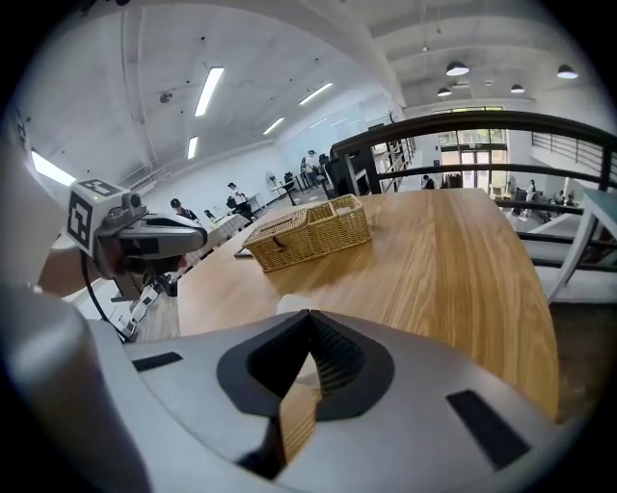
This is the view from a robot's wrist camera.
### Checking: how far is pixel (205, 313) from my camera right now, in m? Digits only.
0.343

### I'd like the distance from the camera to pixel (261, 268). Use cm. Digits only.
40.0

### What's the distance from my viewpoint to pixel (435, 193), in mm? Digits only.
416

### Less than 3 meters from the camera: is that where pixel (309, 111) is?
Nope

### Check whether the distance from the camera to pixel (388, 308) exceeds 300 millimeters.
Nope

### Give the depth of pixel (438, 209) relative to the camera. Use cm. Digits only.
33.9

